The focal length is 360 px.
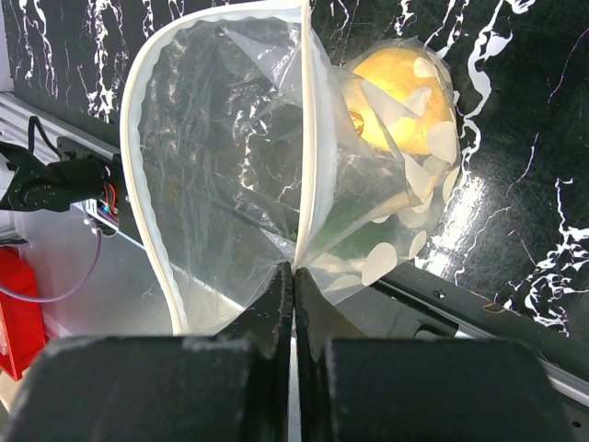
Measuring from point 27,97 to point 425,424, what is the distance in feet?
2.60

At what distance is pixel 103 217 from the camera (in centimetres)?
59.3

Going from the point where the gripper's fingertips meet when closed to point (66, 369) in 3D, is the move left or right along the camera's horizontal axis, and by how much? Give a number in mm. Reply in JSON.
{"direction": "left", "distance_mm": 19}

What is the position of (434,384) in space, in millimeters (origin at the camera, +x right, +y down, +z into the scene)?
(12, 14, 32)

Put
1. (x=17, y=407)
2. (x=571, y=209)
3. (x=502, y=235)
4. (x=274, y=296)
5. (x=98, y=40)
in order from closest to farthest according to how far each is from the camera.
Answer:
(x=17, y=407) → (x=274, y=296) → (x=571, y=209) → (x=502, y=235) → (x=98, y=40)

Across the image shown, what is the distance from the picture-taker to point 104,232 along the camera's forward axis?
1.986ft

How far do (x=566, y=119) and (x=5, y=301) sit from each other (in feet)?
3.19

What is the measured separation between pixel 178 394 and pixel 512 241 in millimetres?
338

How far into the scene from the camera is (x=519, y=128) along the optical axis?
0.28 m

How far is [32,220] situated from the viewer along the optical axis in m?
0.72

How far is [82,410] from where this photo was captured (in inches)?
1.20

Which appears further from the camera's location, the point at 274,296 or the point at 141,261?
the point at 141,261

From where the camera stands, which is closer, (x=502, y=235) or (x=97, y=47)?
(x=502, y=235)

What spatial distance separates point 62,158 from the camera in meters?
0.57

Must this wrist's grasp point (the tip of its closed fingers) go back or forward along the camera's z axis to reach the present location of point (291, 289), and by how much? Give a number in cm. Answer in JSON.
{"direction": "back", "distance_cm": 3.2}

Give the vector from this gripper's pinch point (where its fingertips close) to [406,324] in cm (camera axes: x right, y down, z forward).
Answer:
(11.5, 8.5, 22.8)

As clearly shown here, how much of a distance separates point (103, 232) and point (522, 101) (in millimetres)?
612

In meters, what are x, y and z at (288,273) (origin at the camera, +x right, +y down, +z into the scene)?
(-0.004, 0.018, 0.135)

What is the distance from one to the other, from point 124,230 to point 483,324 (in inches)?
20.25

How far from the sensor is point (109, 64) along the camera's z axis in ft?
1.58

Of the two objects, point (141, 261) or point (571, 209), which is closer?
point (571, 209)

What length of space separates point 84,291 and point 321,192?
72.6 centimetres

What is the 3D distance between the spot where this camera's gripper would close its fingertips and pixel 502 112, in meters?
0.24

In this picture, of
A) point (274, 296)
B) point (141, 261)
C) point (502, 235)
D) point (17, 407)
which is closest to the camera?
point (17, 407)

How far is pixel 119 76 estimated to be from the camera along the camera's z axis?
0.48m

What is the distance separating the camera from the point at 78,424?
0.03 metres

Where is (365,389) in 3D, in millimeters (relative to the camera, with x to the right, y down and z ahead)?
(6, 14, 31)
